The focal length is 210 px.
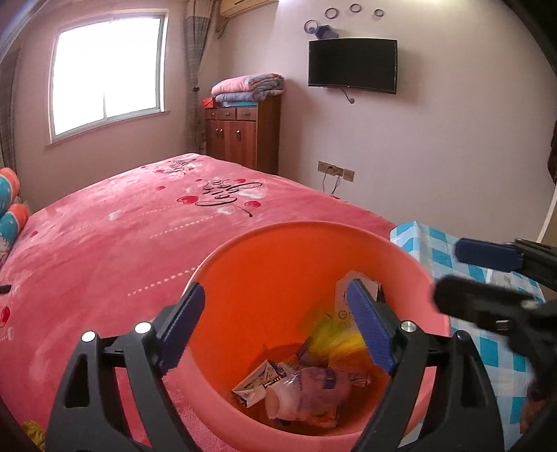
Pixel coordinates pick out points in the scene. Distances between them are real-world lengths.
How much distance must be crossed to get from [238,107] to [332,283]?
6.592 ft

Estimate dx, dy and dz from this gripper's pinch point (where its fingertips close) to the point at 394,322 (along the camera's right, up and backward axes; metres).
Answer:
(0.049, -0.004, 0.060)

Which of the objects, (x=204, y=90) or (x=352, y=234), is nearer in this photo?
(x=352, y=234)

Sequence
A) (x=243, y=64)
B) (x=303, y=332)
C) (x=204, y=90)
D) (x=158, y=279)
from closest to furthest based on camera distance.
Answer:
(x=303, y=332), (x=158, y=279), (x=243, y=64), (x=204, y=90)

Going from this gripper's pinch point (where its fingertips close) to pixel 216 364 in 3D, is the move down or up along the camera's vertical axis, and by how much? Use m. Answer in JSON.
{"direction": "down", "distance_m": 0.096}

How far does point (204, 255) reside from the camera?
53.2cm

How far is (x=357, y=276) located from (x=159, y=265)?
0.47 m

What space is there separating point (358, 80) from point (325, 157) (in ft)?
2.46

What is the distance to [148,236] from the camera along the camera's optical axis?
0.58m

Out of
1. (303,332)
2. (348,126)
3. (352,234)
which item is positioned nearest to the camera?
(352,234)

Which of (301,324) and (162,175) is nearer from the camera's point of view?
(301,324)

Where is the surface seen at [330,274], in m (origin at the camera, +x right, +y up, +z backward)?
(0.065, -0.057, -0.244)

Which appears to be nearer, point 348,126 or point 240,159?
point 348,126

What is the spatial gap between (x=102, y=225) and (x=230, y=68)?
2.38 metres

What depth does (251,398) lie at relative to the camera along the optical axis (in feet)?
0.55

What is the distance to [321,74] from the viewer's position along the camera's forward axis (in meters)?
1.34

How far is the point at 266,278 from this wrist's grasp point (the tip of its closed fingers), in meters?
0.10

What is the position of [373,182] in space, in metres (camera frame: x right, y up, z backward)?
(0.777, 0.351, -1.543)

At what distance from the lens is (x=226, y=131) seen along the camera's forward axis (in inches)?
80.94

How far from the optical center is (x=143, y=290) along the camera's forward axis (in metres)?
0.41

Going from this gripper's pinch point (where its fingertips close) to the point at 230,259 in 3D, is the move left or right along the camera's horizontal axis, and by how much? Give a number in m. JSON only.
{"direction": "left", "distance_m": 0.042}

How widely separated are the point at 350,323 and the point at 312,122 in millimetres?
1818

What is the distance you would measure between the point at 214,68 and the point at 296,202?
8.307ft

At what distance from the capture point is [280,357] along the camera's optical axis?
230 millimetres

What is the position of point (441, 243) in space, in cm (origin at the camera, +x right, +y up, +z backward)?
(41.6, -4.2, -41.5)

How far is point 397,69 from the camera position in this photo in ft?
3.30

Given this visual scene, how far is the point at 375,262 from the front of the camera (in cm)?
21.3
